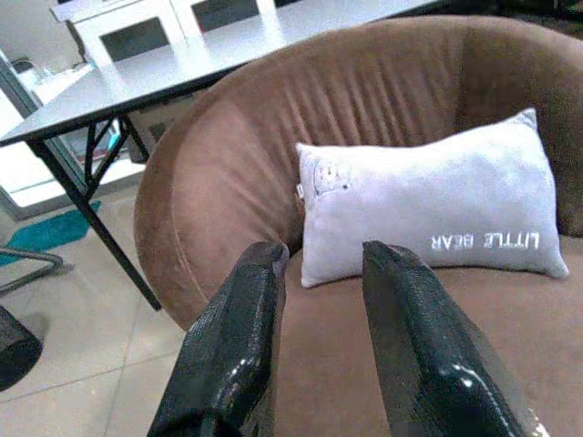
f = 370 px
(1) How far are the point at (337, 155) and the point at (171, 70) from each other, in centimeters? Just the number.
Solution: 56.6
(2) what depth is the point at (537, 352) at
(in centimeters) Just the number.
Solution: 50.2
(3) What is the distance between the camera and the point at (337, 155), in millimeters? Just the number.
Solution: 653
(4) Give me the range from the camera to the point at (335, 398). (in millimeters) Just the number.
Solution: 522
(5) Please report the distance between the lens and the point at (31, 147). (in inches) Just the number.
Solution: 34.7
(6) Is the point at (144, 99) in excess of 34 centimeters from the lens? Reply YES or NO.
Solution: YES
